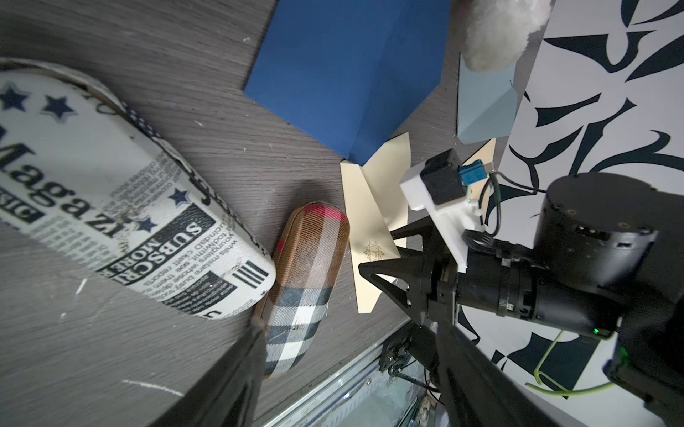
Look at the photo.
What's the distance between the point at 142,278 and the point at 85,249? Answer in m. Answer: 0.027 metres.
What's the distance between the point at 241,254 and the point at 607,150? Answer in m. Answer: 0.718 metres.
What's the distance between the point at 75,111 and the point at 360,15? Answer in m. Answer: 0.188 metres.
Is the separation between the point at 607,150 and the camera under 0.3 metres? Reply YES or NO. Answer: NO.
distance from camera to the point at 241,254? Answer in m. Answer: 0.147 metres.
